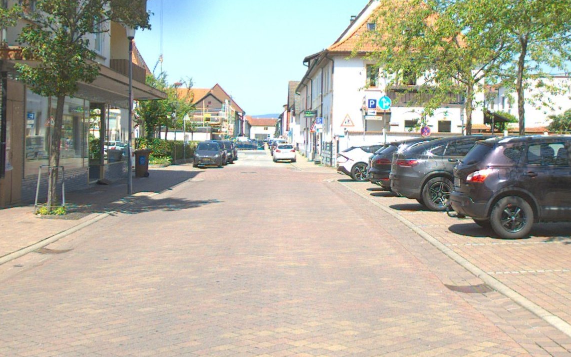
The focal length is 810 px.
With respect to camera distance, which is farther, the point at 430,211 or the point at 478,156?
the point at 430,211

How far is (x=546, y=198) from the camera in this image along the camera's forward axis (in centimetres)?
1306

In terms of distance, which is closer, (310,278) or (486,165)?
(310,278)

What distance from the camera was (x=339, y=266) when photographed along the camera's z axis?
10035mm

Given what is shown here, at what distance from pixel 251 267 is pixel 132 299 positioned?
2077mm

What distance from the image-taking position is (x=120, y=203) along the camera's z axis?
19559mm

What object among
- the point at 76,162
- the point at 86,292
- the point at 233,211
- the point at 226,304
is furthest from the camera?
the point at 76,162

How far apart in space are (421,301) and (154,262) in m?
3.75

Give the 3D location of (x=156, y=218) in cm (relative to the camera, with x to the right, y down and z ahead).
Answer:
(-256, 76, 1622)

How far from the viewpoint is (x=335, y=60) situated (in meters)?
48.6

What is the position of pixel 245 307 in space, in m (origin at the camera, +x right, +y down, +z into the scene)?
(-0.36, 1.14, 7.56)

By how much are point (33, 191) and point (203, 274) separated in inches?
464

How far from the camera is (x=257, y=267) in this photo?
973 cm

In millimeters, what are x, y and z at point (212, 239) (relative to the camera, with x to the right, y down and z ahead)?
(-1114, 894, 12526)

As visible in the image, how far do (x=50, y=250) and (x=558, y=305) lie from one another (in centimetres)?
749

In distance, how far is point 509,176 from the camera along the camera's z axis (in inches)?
511

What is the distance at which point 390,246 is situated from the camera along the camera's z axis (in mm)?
12213

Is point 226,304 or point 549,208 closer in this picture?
point 226,304

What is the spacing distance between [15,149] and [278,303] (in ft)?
40.7

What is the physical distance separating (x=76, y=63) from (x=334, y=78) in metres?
33.7

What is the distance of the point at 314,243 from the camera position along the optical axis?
12.2 m

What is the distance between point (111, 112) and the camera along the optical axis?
2928 cm

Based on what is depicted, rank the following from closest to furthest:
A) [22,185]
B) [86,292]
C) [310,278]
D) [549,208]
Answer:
[86,292], [310,278], [549,208], [22,185]
